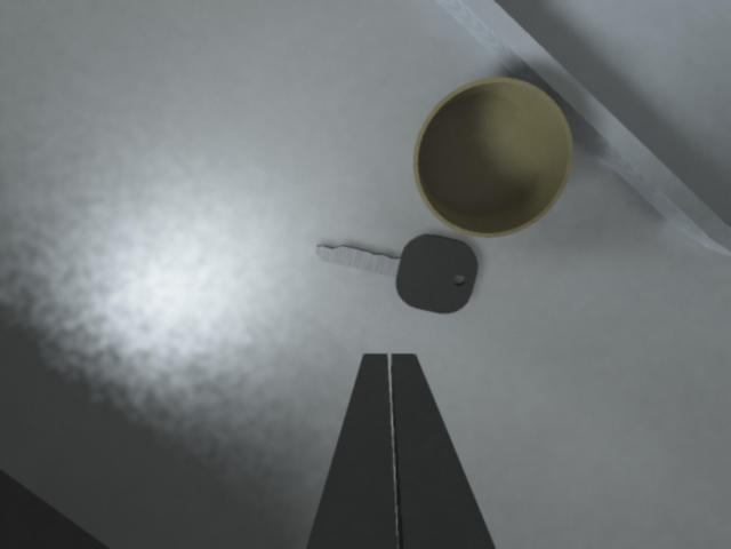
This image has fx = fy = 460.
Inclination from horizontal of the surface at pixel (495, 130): 0 degrees
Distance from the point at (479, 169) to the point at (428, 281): 42 mm
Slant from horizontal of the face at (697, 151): 0 degrees
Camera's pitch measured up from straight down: 18 degrees
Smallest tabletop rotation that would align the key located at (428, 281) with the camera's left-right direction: 11 degrees
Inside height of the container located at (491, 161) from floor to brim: 29 mm
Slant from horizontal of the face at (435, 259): 0 degrees
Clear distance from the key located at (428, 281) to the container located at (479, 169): 8 mm
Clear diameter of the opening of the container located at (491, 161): 39 mm
